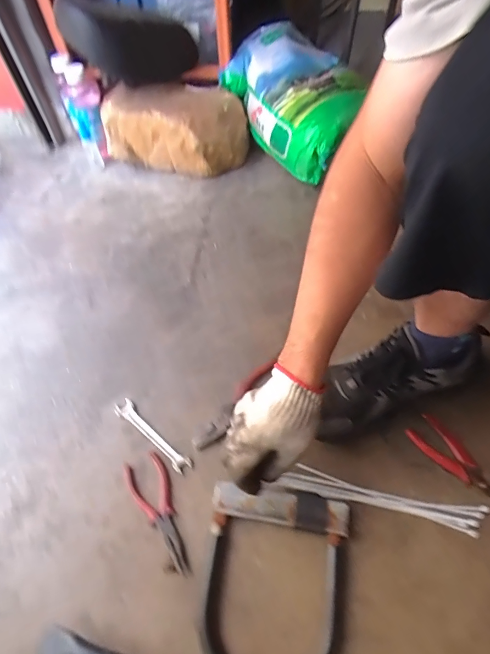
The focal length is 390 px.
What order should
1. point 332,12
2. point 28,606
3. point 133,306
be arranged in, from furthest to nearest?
point 332,12 > point 133,306 > point 28,606

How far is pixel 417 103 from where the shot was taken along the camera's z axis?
27.4cm

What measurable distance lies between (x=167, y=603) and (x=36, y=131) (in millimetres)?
1161

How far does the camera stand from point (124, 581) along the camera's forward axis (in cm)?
46.4

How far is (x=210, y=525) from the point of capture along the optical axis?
482 mm

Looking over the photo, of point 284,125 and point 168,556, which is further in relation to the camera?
point 284,125

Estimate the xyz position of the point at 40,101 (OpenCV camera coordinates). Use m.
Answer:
(-0.557, -0.614, 1.065)

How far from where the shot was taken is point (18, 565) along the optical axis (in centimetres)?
47.8

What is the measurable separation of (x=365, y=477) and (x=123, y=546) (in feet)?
1.044

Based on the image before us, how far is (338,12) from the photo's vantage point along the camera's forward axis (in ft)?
4.584

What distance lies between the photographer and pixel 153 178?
0.953 m

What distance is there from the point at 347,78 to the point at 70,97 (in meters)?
0.632

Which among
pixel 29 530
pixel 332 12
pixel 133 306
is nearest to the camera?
pixel 29 530

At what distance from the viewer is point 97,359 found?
656mm

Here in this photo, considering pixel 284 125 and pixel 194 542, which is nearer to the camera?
pixel 194 542

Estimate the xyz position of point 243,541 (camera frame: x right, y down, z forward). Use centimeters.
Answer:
(-0.2, 25.8, 47.0)

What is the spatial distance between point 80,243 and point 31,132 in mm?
497

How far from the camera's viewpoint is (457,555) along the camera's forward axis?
460 millimetres

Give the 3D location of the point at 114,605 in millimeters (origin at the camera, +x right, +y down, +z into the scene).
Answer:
(-151, 323, 452)

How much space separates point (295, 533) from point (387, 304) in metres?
0.382

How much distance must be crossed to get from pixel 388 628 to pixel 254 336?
1.358ft

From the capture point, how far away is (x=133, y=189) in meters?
0.907
